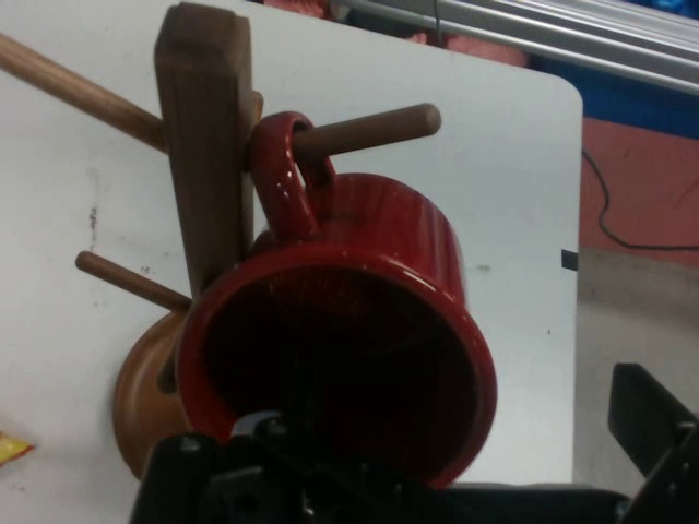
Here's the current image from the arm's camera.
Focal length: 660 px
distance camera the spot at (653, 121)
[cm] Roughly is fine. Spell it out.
ninety-six centimetres

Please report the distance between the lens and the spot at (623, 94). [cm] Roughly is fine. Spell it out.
ninety-three centimetres

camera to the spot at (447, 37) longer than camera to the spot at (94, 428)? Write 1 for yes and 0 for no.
1

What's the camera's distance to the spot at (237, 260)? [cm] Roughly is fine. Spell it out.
twenty-five centimetres

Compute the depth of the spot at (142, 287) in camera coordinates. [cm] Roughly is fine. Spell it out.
twenty-nine centimetres

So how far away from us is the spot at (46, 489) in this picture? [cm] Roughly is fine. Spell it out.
forty-one centimetres

